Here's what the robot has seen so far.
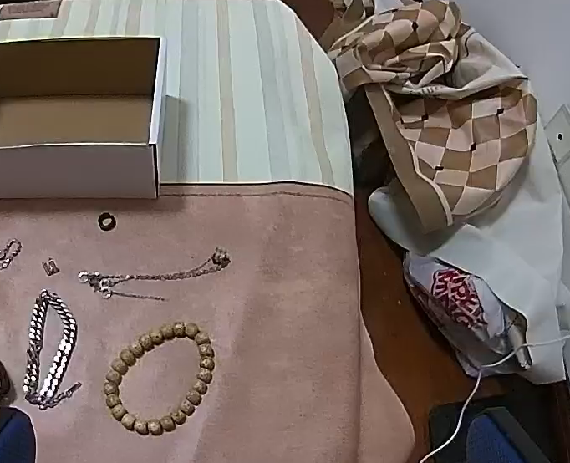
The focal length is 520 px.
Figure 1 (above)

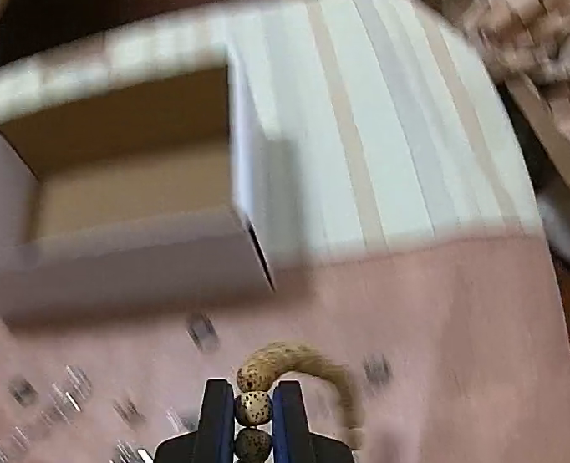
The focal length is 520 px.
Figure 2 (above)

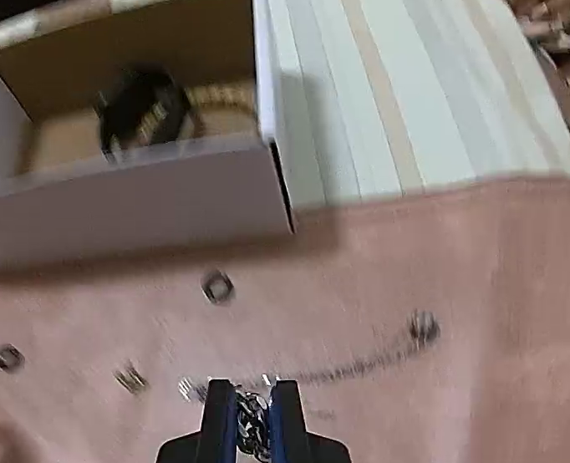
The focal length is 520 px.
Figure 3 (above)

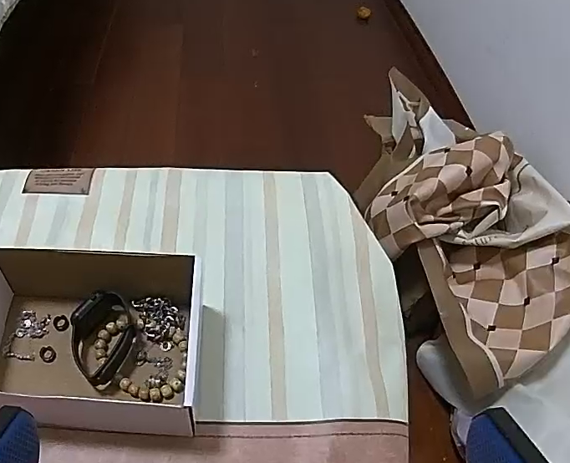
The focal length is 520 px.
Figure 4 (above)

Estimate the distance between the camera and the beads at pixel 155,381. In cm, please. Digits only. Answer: 37.4
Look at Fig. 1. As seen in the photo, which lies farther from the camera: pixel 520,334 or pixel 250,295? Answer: pixel 520,334
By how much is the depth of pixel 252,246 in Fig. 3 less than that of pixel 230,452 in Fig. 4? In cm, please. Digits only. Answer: 11.0
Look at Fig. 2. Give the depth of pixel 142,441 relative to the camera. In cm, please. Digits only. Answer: 24.1
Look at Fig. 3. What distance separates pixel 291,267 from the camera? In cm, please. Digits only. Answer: 23.5
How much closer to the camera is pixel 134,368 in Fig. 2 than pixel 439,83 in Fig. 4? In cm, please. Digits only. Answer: 112.7
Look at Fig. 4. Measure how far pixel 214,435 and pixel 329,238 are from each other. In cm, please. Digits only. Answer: 20.9
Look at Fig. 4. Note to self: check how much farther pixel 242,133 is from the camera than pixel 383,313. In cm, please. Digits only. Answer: 78.8
